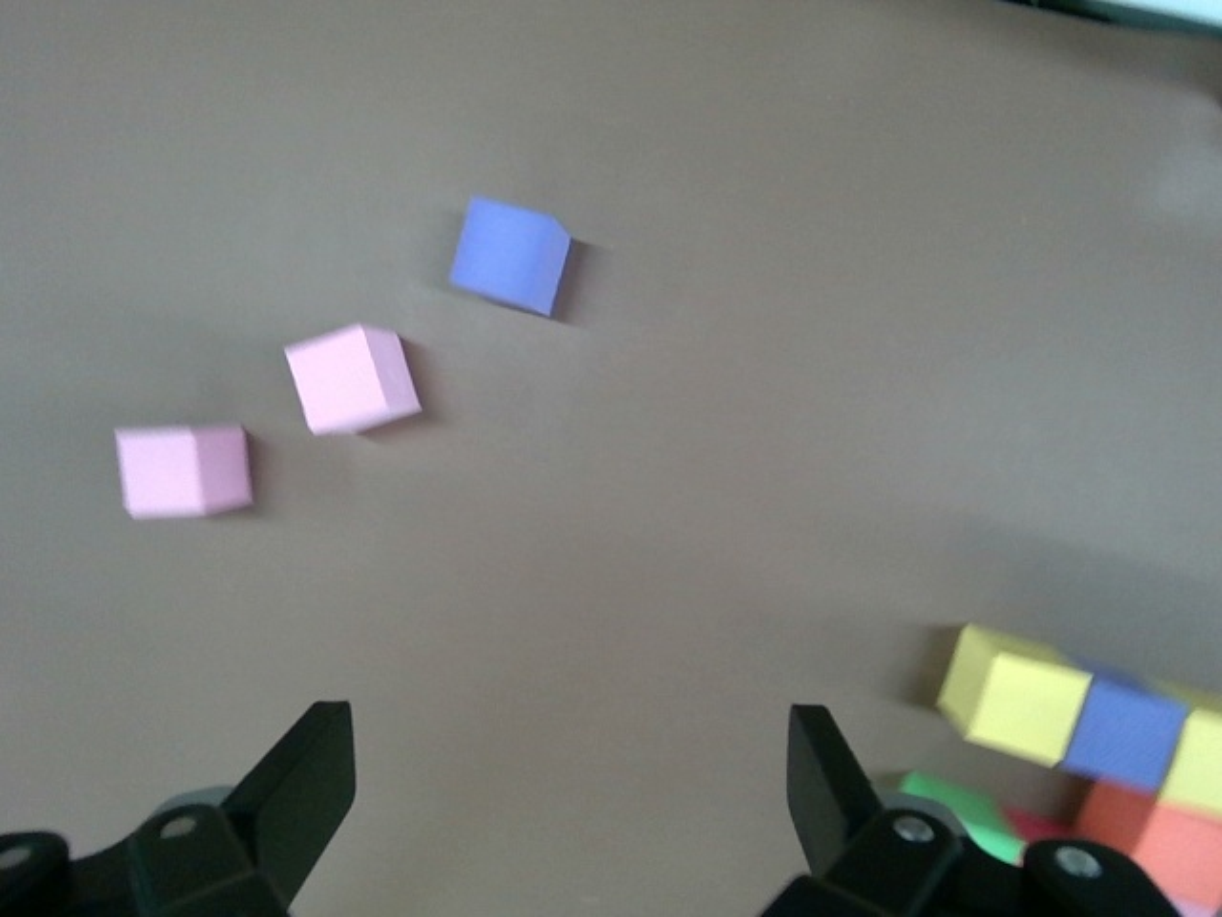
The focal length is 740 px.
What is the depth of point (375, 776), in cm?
60.6
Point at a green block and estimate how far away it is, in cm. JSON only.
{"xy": [982, 816], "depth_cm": 52.3}
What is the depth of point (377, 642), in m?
0.60
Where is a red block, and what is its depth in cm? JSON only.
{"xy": [1173, 841], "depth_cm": 46.8}
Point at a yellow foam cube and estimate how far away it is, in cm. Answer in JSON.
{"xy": [1012, 696], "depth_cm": 48.2}
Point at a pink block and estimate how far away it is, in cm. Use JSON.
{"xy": [350, 371], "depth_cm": 51.5}
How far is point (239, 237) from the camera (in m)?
0.58
